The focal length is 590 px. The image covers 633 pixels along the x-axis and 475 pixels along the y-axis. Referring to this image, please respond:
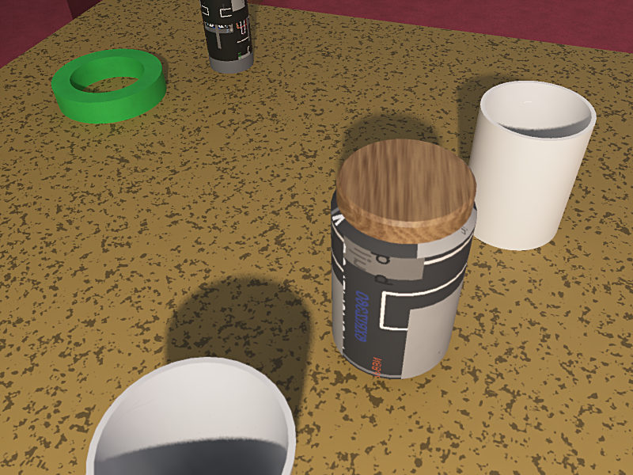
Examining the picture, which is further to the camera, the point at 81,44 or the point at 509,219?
the point at 81,44

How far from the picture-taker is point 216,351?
1.286 feet

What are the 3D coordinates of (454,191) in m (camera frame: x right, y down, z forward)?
(0.069, -0.023, 0.296)

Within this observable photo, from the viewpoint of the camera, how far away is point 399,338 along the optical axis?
0.337 metres

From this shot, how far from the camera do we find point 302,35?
0.722m

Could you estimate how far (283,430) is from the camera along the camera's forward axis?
0.255m

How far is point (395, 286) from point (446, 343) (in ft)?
0.278

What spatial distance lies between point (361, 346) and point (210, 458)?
0.348ft

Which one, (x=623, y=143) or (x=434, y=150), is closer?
(x=434, y=150)

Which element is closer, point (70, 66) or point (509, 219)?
point (509, 219)

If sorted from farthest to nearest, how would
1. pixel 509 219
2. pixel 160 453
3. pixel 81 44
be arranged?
pixel 81 44 > pixel 509 219 > pixel 160 453

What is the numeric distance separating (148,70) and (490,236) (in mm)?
394

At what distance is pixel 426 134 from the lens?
56.5cm

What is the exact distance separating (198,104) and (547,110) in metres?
0.345

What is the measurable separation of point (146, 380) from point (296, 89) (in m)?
0.433

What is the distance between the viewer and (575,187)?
50.3 cm

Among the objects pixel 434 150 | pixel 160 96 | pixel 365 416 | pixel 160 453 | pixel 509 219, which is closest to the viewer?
pixel 160 453

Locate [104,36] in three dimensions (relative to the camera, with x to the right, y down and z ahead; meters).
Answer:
(-0.264, -0.249, 0.734)

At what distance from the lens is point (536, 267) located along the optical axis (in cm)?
43.8

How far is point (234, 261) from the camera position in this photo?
450 mm

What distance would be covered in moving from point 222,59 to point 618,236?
1.419ft

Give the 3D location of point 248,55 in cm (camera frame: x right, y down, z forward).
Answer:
(-7.5, -20.3, 65.7)

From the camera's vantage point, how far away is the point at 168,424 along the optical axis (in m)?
0.284
